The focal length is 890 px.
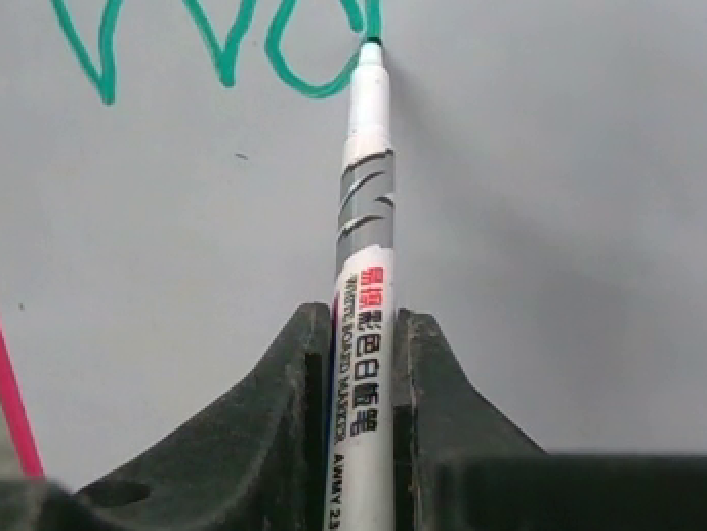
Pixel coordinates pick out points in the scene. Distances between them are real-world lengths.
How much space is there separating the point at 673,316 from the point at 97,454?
183 millimetres

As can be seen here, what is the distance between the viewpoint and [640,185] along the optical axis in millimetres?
227

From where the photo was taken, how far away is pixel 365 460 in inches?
4.68

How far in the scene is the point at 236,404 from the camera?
0.106 metres

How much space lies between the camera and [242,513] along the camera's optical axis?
71mm

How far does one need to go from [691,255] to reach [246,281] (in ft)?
0.408

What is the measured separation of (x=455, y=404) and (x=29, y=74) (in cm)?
13.5

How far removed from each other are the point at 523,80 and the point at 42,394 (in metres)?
0.166

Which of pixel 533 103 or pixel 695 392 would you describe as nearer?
pixel 533 103

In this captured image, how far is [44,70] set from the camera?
0.634ft

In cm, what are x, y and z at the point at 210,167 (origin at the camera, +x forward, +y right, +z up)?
(21.4, -3.4, 2.4)

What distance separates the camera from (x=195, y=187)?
0.218 m

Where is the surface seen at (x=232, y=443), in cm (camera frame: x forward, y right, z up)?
(9.3, -1.2, -1.8)

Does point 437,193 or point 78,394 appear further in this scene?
point 78,394

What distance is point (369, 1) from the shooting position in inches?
7.31

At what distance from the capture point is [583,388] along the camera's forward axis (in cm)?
28.3

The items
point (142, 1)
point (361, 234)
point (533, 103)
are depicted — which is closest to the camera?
point (361, 234)

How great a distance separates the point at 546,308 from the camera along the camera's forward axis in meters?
0.256

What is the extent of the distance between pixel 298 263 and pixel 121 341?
0.057 meters

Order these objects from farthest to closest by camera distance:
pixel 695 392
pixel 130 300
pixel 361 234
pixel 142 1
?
pixel 695 392
pixel 130 300
pixel 142 1
pixel 361 234

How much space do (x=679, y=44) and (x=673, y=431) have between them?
0.515 feet

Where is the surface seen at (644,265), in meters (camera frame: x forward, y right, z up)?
(0.248, 0.083, 0.000)

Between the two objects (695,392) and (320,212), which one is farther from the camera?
(695,392)
